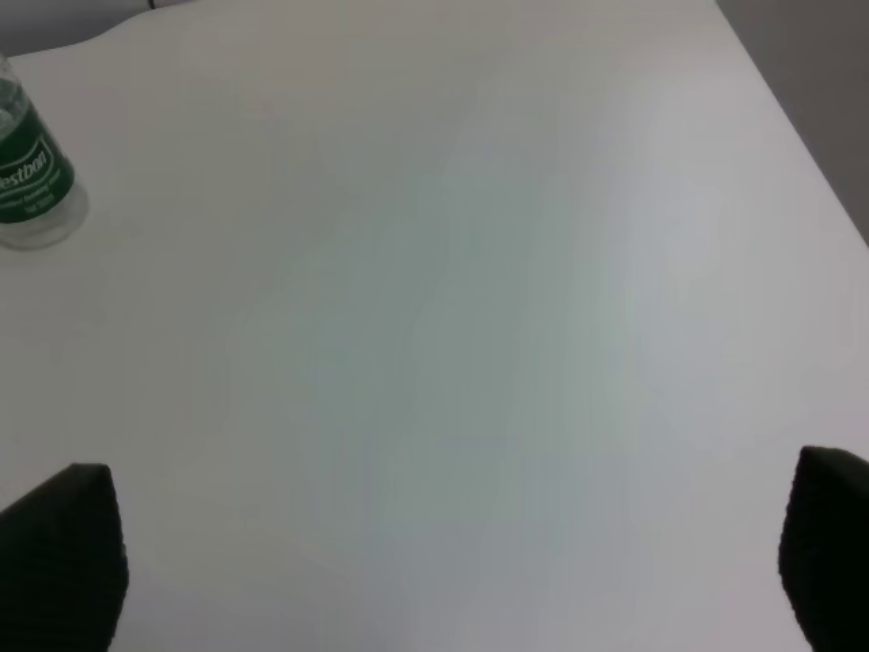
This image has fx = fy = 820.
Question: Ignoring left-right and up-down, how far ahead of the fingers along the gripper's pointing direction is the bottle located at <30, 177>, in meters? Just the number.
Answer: 0.282

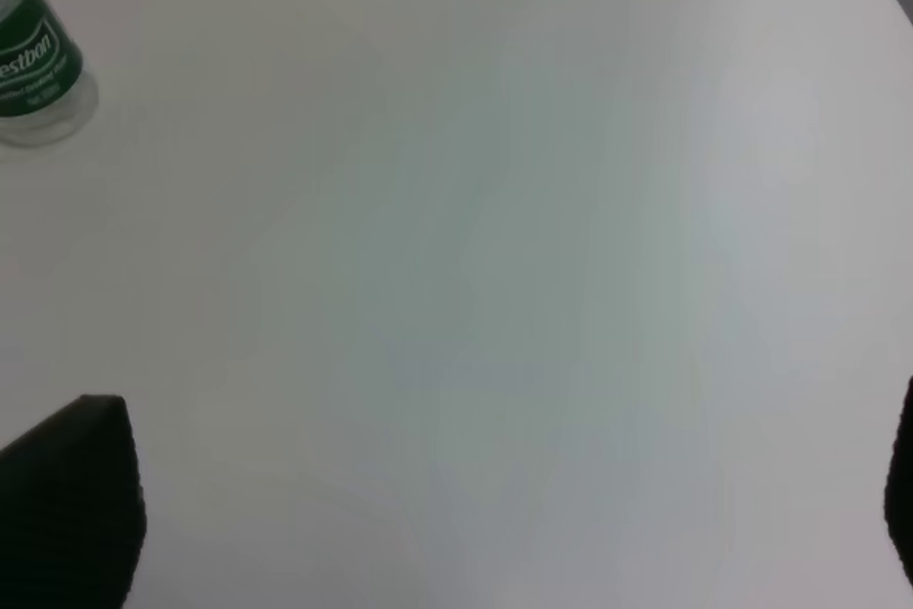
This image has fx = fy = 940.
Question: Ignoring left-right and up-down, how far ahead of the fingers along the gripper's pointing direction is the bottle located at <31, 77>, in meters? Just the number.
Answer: 0.281

